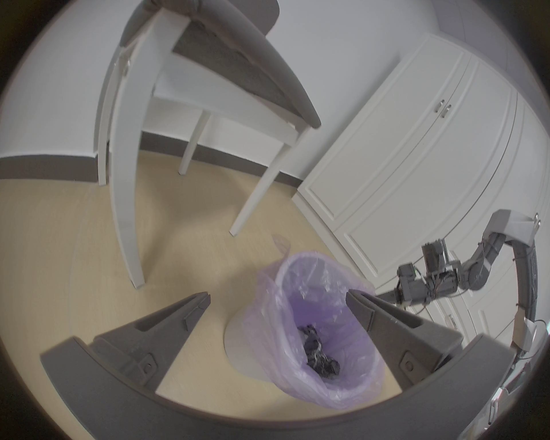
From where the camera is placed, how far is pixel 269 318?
13.2 centimetres

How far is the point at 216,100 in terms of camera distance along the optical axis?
11.8cm

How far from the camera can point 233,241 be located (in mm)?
496

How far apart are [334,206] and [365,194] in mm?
193

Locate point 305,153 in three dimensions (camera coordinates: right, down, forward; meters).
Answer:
(0.240, -0.518, 1.073)

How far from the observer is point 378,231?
0.659 m

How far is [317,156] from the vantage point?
1.156m

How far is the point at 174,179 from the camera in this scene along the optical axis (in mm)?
522

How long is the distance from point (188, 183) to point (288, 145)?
45.6cm

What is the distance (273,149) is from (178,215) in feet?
2.390

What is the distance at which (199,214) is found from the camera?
1.587 ft

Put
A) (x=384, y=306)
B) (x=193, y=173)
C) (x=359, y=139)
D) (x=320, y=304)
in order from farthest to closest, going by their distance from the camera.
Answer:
(x=359, y=139) → (x=193, y=173) → (x=320, y=304) → (x=384, y=306)

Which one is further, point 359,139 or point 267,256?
point 359,139

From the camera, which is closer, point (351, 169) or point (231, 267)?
point (231, 267)

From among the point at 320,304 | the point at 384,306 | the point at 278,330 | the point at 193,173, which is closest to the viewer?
the point at 384,306

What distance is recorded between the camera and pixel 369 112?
2.141 ft

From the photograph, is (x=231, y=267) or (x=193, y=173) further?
(x=193, y=173)

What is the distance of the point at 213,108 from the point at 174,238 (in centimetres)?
36.7

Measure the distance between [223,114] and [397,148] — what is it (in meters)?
0.852

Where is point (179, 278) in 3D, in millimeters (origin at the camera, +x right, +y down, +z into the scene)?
(-230, 137, 306)

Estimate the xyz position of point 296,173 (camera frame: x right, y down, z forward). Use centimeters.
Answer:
(18.1, -39.7, 120.4)

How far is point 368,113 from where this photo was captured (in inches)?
25.93

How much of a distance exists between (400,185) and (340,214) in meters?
0.355
